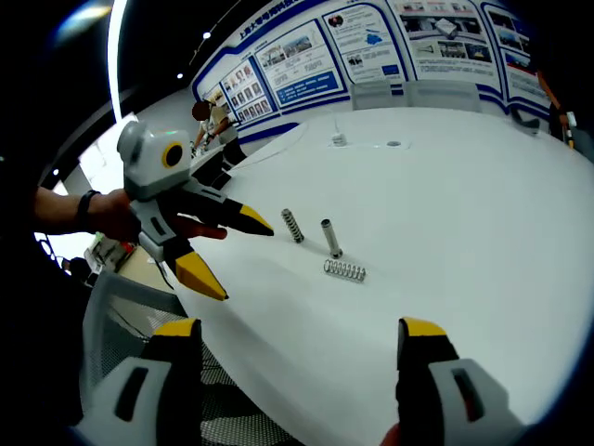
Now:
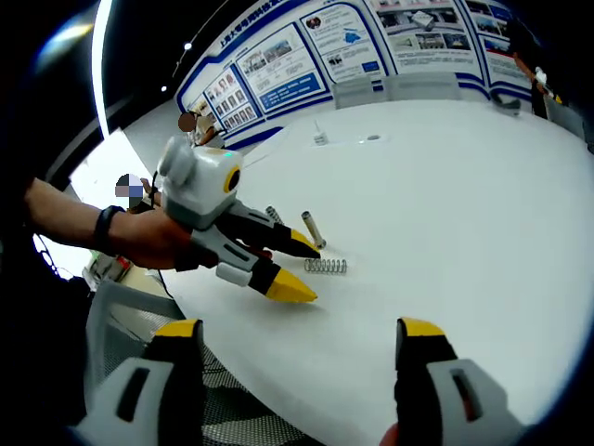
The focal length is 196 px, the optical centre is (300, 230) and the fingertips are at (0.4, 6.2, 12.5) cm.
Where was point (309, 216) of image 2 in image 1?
[329, 225]
